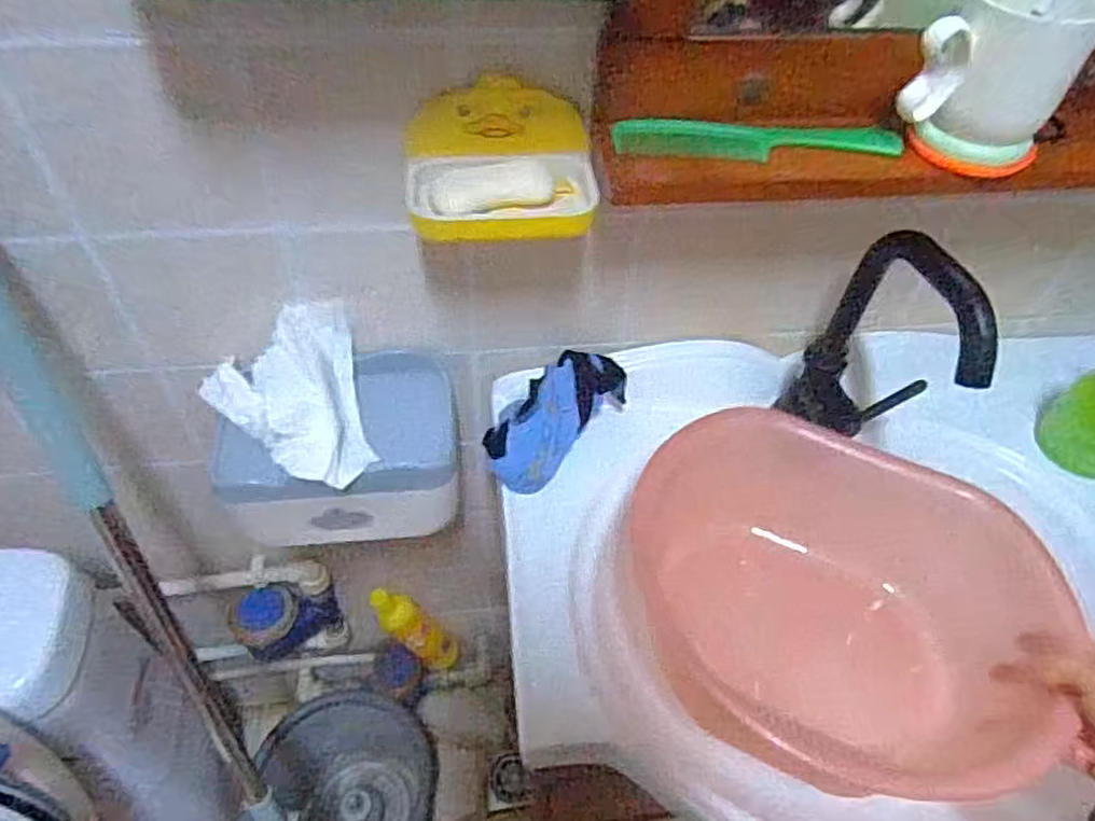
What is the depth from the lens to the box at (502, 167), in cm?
53.4
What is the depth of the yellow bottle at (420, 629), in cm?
111.4
